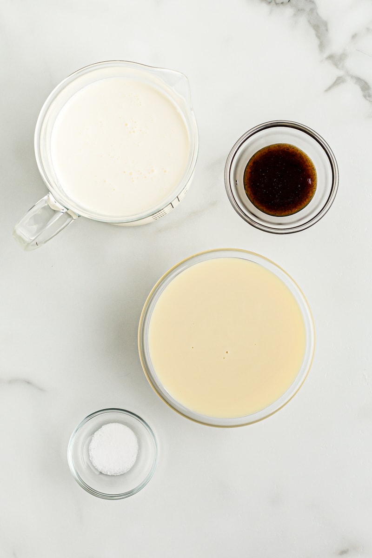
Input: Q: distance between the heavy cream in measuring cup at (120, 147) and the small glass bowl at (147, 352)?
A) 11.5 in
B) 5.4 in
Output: B)
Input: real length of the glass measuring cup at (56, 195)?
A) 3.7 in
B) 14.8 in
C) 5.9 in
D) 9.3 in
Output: C)
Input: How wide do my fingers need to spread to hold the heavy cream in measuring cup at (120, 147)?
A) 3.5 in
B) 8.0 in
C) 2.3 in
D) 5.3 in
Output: A)
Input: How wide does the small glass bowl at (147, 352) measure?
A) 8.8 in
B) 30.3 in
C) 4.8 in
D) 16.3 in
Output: C)
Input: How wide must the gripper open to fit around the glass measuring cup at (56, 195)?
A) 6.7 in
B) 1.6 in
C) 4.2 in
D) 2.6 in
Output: C)
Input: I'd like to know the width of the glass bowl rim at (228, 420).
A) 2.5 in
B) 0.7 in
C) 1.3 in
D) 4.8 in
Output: D)
